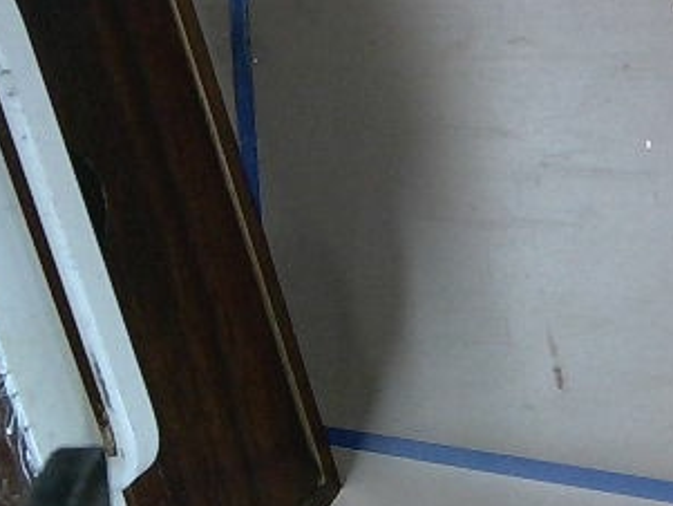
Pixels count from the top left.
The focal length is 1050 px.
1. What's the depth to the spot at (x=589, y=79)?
about 0.39 m
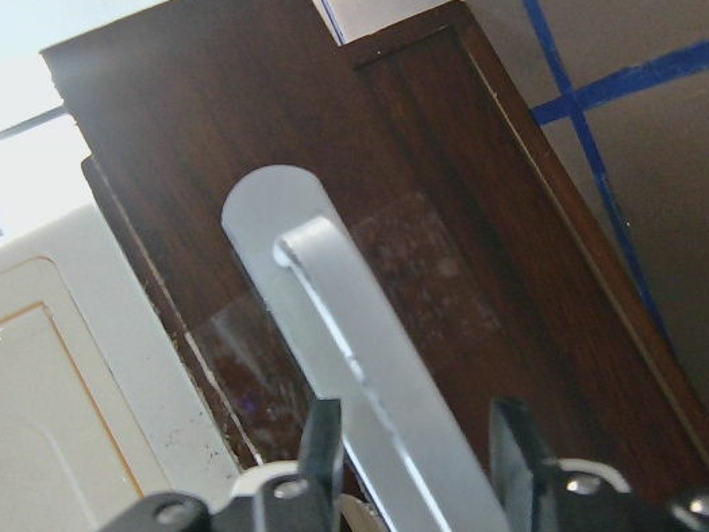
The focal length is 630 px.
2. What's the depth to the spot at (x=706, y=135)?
about 0.23 m
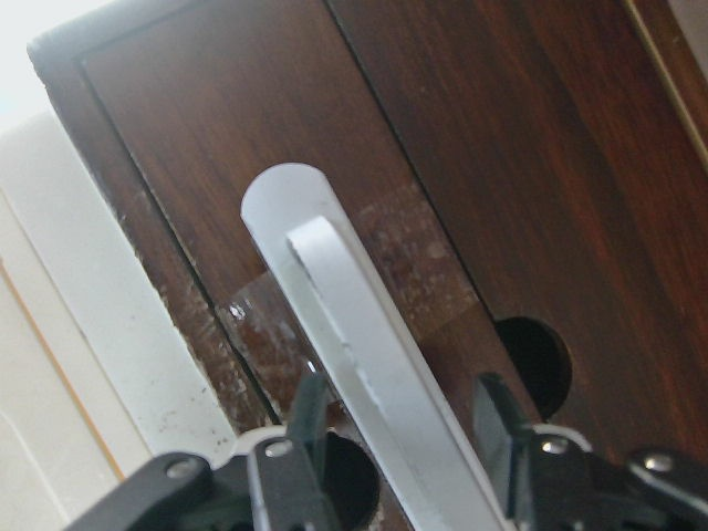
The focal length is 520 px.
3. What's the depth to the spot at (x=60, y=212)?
about 0.17 m
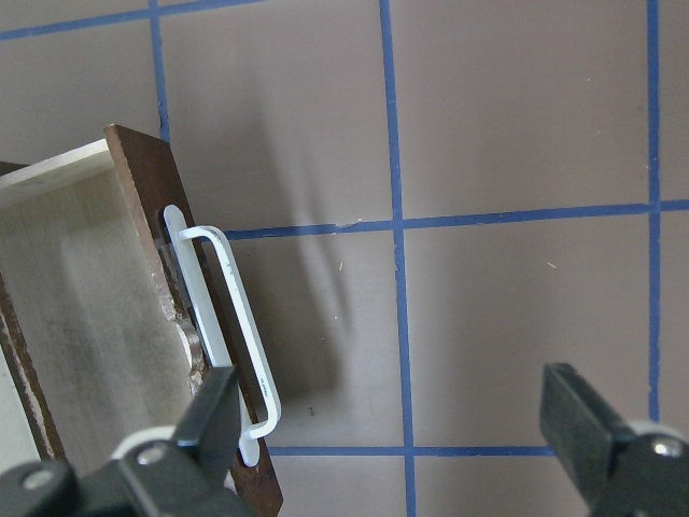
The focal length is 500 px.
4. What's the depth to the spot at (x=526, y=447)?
about 0.51 m
